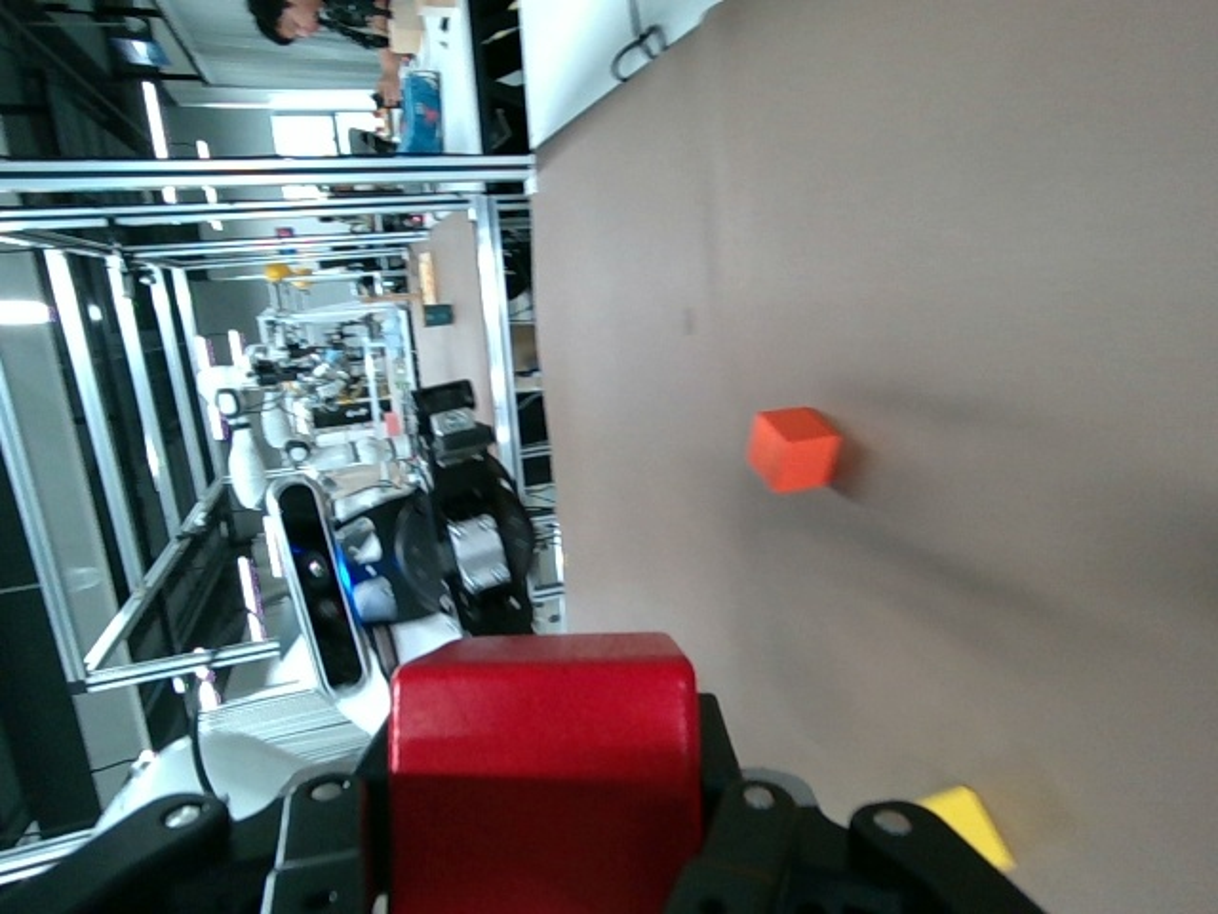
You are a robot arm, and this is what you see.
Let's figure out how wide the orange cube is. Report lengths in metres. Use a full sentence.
The estimated width of the orange cube is 0.076 meters.
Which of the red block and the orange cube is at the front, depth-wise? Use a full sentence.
Of the red block and the orange cube, the camera is closer to the red block.
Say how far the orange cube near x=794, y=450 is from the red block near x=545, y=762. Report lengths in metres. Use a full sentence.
The real-world distance between the orange cube and the red block is approximately 0.478 meters.
